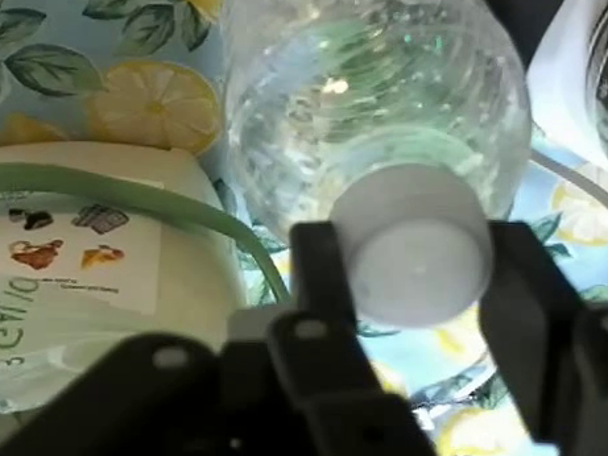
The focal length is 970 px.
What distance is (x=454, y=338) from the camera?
0.689 meters

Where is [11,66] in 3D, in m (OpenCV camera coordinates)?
(-0.162, -0.090, 0.523)

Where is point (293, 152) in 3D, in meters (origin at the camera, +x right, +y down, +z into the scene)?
(-0.002, -0.016, 0.201)

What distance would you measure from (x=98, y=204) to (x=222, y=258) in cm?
7.0

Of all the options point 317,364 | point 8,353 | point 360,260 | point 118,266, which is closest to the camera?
point 317,364

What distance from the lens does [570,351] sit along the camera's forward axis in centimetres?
13.1

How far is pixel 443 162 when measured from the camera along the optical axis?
0.625 ft

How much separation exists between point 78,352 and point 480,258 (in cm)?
24.8

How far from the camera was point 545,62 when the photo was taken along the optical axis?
0.500m

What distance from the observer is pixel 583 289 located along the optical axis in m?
0.672

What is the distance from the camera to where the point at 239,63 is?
0.218 m

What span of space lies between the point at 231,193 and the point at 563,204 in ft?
0.682

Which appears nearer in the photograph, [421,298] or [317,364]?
[317,364]

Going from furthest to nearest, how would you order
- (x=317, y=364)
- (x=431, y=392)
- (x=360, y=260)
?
1. (x=431, y=392)
2. (x=360, y=260)
3. (x=317, y=364)

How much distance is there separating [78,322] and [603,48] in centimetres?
28.3

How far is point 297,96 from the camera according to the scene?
0.201m

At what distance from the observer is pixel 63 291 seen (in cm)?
39.1

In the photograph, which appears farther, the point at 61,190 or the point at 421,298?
the point at 61,190

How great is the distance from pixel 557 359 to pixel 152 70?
425 millimetres

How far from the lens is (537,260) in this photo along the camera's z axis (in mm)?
151

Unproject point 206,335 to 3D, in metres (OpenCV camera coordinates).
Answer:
(-0.045, 0.048, 0.440)

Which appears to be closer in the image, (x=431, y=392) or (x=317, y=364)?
(x=317, y=364)

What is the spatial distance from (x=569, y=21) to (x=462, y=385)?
32.1 centimetres
